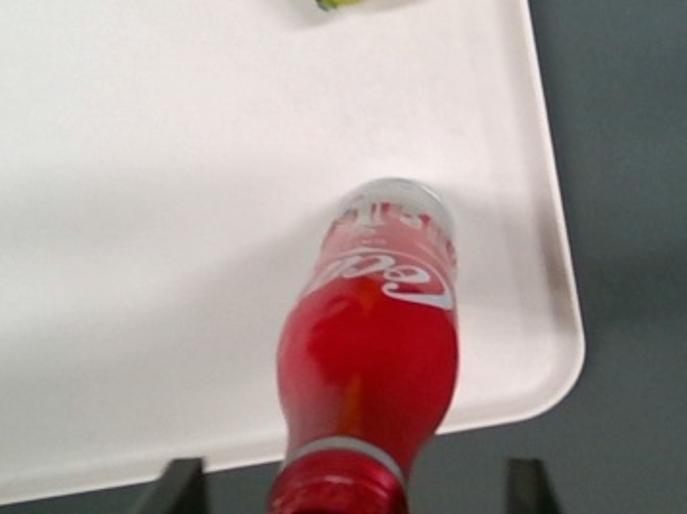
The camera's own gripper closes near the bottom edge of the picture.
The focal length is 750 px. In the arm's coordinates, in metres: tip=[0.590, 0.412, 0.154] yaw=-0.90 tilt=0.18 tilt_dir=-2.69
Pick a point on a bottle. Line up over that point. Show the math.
Bottle: pixel (369, 334)
Spot straight below the gripper: (346, 490)
Offset right in the picture ≈ 0.002 m
Offset up in the picture ≈ 0.017 m
Picture right, in the arm's axes = (cos(yaw), sin(yaw)) = (cos(-0.90), sin(-0.90)) = (0.622, -0.783)
Picture up, in the arm's axes = (-sin(yaw), cos(yaw)) = (0.783, 0.622)
Move = offset right · picture right + offset up · picture up = 0.002 · (0.622, -0.783) + 0.017 · (0.783, 0.622) = (0.015, 0.009) m
New position = tip + move = (0.590, 0.412) + (0.015, 0.009) = (0.605, 0.421) m
Distance to move = √(0.015² + 0.009²) = 0.017 m
Lined up already (within 0.02 m)? 0.017 < 0.02, so yes
